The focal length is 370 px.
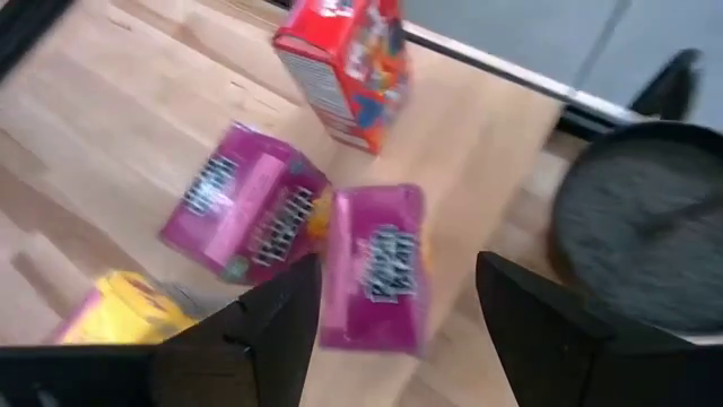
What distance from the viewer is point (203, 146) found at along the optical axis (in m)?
0.391

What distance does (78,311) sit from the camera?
17.1 cm

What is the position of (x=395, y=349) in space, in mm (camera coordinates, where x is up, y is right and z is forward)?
(-57, 11, 144)

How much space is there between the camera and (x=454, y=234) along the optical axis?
270 millimetres

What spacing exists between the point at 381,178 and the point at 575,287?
6.06 inches

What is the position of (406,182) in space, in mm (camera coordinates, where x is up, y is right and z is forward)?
(17, 29, 289)

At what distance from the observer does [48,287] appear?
37.8 cm

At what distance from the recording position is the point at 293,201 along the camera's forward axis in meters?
0.197

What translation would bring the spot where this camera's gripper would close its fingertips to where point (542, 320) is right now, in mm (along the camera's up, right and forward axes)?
(-4, 24, -38)

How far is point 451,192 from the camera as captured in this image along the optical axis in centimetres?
28.0

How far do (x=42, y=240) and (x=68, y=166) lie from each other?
86 mm

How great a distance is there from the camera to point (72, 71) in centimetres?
46.5

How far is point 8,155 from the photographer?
44.3 cm

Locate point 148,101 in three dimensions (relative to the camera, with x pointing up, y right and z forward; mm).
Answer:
(120, -258, 425)

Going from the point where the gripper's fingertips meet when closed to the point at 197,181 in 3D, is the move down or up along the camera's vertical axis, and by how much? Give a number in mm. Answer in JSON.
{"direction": "up", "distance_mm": 30}

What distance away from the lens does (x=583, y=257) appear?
0.207 m

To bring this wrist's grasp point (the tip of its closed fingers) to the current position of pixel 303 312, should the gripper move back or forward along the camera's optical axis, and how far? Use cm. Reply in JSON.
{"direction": "back", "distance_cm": 2.5}

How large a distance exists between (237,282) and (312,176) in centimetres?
6.7

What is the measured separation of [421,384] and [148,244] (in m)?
0.295

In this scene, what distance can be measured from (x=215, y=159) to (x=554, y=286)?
15.7cm

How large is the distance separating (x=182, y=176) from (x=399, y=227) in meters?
0.313

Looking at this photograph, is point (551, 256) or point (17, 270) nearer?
point (551, 256)

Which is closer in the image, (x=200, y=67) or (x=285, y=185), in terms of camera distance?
(x=285, y=185)

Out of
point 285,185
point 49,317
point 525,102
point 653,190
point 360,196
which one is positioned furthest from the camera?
point 49,317

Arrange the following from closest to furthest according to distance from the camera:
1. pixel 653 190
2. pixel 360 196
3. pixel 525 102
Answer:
pixel 360 196, pixel 653 190, pixel 525 102

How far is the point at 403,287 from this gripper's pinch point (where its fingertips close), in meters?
0.040

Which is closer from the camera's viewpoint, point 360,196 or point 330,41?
point 360,196
